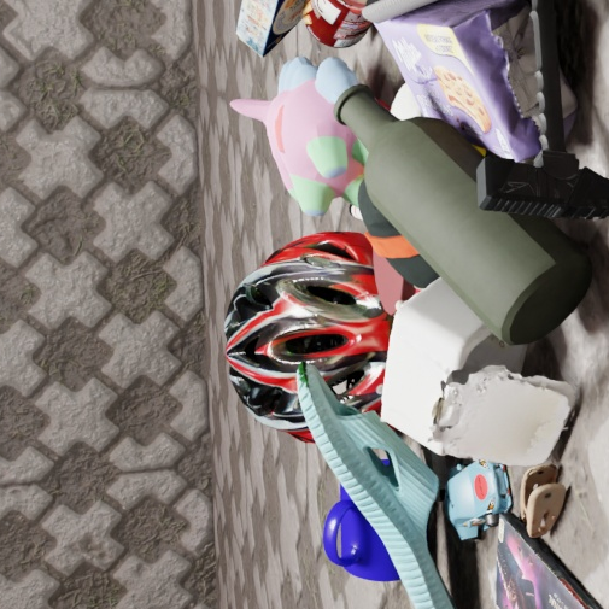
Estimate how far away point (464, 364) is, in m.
0.664
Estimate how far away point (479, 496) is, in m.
0.836
